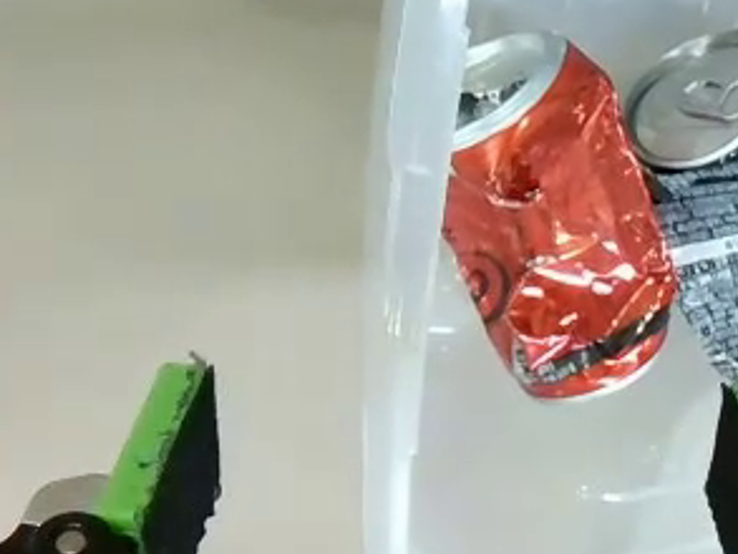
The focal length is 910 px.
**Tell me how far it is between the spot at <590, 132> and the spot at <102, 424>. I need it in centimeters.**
25

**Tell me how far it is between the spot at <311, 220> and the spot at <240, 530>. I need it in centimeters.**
17

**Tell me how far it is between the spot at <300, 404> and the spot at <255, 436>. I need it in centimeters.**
3

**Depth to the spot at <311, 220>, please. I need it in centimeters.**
36

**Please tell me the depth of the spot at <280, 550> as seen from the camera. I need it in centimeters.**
45

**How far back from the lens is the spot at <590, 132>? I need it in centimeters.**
22

